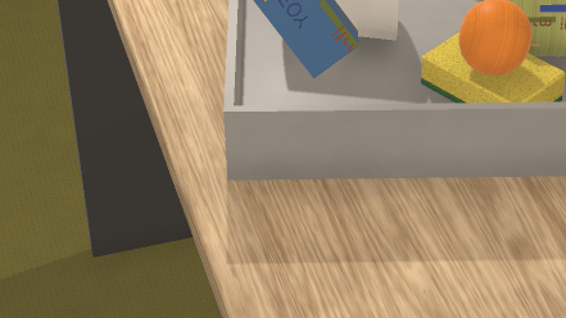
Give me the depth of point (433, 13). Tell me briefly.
Estimated at 154 cm.
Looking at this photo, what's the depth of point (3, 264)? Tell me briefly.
Around 238 cm.
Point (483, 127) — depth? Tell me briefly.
Depth: 132 cm.
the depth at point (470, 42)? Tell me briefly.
About 137 cm from the camera.
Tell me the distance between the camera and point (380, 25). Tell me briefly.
Approximately 146 cm.
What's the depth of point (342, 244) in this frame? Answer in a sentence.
It's about 129 cm away.
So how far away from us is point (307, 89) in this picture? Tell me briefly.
Approximately 145 cm.
